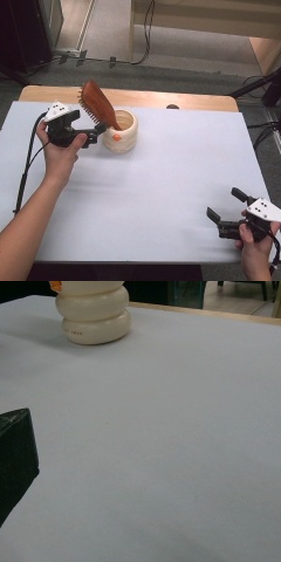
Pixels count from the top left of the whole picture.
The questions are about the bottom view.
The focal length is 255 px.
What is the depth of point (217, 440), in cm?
19.6
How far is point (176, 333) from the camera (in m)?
0.380
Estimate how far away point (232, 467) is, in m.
0.174
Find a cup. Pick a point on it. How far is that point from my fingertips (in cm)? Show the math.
Where the fingertips would meet: at (163, 441), depth ≈ 11.2 cm
Cup: at (94, 313), depth ≈ 33.0 cm
Forward = object depth − fingertip depth = 33.0 − 11.2 = 21.8 cm
Right of the fingertips ≈ -7.3 cm
Down from the fingertips ≈ -15.0 cm
Distance = √(forward² + right² + down²) = √(21.8² + (-7.3)² + (-15.0)²) = 27.5 cm
